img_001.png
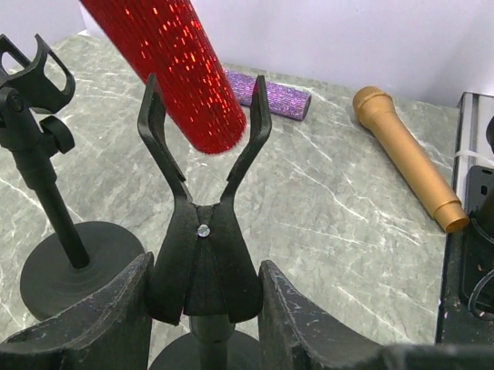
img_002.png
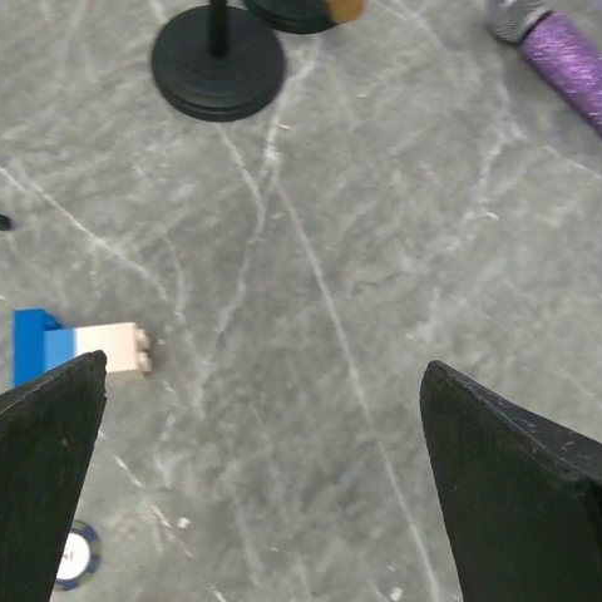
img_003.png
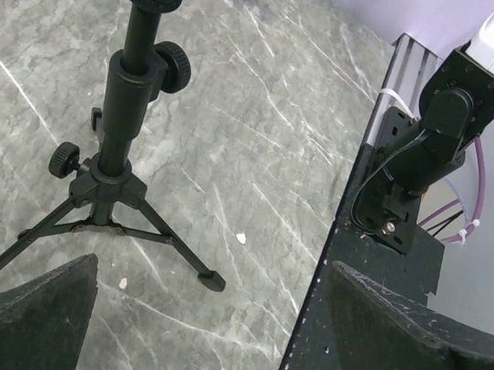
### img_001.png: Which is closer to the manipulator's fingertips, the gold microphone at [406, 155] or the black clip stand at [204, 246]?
The black clip stand

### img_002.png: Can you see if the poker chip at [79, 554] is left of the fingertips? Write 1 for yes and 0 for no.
1

